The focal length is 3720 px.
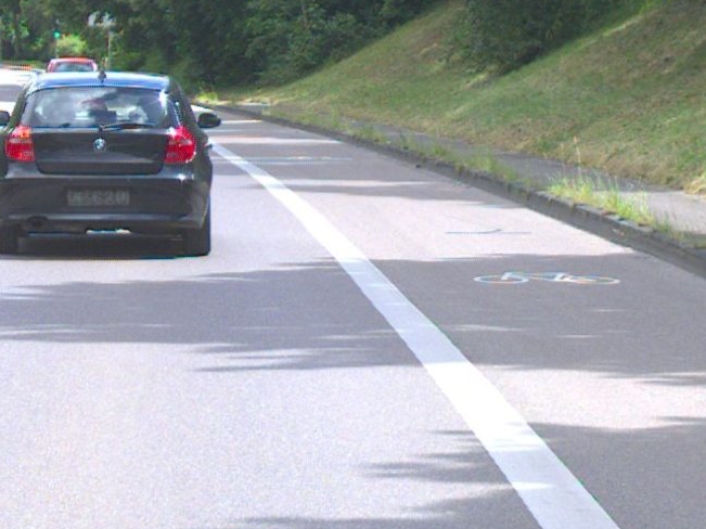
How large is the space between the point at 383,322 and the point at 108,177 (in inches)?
237

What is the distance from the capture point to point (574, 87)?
63820 mm

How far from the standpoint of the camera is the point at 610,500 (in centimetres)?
1293

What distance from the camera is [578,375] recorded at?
1807cm

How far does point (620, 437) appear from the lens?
1510cm

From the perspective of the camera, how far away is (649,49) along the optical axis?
63979mm

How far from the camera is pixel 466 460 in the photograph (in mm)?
14300

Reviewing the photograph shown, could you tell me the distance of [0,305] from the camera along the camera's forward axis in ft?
75.6

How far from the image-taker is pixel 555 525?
40.3ft

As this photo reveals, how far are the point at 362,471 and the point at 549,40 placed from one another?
5967cm

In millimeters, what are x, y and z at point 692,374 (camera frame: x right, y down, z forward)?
(1653, 532, 18145)

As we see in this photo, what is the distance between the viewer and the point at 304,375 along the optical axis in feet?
59.1

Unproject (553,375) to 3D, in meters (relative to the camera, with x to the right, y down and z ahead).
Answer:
(0.97, 0.54, 18.08)

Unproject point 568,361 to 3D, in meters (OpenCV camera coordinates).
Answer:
(1.10, 0.49, 18.94)
